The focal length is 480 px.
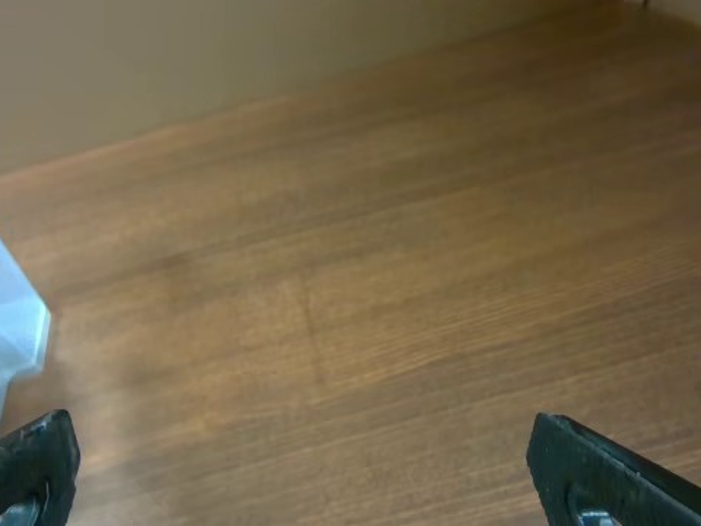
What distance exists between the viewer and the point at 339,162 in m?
0.43

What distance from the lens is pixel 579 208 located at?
35.7cm

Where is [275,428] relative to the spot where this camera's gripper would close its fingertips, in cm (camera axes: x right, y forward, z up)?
(-3.6, 17.1, -5.9)

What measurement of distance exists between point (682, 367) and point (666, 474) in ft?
0.77

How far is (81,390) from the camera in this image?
0.973 ft

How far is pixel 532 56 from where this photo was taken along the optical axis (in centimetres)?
52.1

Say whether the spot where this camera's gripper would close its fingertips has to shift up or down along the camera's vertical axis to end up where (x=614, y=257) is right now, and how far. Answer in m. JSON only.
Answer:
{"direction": "up", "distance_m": 0.038}

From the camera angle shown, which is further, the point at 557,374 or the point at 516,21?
the point at 516,21

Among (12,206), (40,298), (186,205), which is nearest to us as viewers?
(40,298)

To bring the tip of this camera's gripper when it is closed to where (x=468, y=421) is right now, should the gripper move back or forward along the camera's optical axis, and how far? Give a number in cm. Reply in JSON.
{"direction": "forward", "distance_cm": 16.3}

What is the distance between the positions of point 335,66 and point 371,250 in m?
0.29

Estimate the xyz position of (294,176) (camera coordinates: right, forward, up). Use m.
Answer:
(-0.052, 0.428, 0.079)

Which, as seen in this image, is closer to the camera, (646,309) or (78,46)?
(646,309)

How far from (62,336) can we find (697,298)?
418mm

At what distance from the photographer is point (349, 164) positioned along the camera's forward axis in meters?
0.43

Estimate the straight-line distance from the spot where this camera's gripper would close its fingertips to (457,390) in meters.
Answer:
0.19

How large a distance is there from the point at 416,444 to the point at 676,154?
313 mm

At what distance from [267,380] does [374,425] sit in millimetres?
71

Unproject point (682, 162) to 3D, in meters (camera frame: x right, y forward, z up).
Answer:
(0.252, 0.377, 0.076)

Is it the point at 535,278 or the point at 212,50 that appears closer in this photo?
the point at 535,278

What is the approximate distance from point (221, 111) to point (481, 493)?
46.2cm

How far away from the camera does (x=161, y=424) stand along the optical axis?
27.4 cm

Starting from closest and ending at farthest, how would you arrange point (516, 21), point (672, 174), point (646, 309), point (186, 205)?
point (646, 309) → point (672, 174) → point (186, 205) → point (516, 21)

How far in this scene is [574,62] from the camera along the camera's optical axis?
0.50 m

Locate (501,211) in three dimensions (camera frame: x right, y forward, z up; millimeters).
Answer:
(112, 364, 39)

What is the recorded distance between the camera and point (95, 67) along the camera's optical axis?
0.46 metres

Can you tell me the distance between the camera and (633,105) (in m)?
0.44
